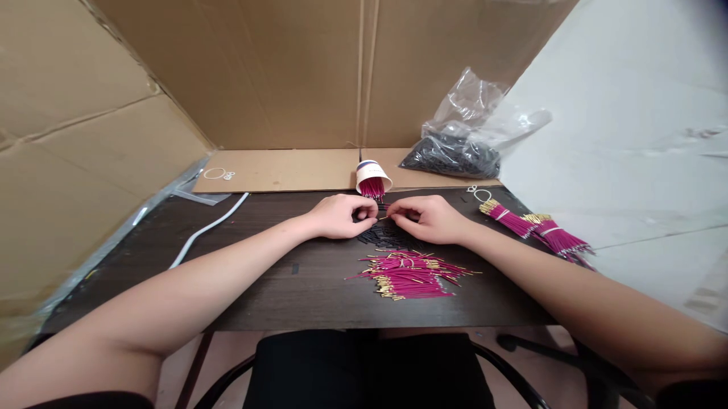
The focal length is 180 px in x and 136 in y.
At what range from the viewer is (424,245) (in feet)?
1.029

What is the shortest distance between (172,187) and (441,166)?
1.994 feet

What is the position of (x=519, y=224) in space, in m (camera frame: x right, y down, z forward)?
(0.301, 0.047, 0.334)

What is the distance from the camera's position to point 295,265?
0.289m

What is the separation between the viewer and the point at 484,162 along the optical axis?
1.252 ft

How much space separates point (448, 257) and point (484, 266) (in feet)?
0.183

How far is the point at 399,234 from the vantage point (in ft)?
1.062

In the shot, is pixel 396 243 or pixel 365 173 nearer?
pixel 396 243

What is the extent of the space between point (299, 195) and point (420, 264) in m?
0.293

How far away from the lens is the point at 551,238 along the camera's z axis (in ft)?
1.031

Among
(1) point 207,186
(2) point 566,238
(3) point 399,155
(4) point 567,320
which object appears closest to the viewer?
(4) point 567,320

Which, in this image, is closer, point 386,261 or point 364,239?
point 386,261

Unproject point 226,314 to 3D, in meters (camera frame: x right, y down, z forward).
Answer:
(-0.174, 0.190, 0.239)

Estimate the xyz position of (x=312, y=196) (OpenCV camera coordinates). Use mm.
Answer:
(-98, -26, 395)

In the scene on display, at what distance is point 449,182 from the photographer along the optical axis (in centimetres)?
43.4

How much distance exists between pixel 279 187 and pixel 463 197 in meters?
0.414

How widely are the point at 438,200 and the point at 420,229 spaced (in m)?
0.065

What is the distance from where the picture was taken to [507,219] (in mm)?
343

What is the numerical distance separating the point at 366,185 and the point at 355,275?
0.234 m

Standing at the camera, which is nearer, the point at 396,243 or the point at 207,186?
the point at 396,243

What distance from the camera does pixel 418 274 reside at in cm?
27.0

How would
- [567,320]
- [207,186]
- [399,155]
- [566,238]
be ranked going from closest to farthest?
[567,320]
[566,238]
[207,186]
[399,155]

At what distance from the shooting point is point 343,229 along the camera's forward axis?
28.4 centimetres
